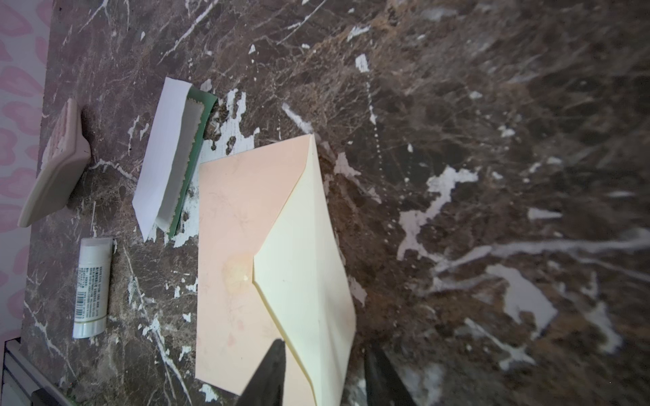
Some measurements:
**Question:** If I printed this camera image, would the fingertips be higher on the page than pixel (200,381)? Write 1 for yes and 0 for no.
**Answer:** 1.

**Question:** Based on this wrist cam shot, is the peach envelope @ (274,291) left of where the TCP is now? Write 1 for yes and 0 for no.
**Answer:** 1

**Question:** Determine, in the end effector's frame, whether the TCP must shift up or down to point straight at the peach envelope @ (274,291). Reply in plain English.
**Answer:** In gripper coordinates, the vertical direction toward the peach envelope @ (274,291) is down.

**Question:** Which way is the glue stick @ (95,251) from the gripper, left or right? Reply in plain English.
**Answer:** With respect to the fingers, the glue stick @ (95,251) is located on the left.

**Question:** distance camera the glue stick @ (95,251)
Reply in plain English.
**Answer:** Looking through the camera, the glue stick @ (95,251) is about 243 mm away.

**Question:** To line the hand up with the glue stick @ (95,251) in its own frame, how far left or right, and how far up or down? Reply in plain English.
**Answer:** The sideways and vertical offset from the gripper's axis to the glue stick @ (95,251) is 241 mm to the left and 64 mm down.

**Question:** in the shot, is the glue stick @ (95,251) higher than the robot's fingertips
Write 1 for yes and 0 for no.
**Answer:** 1.

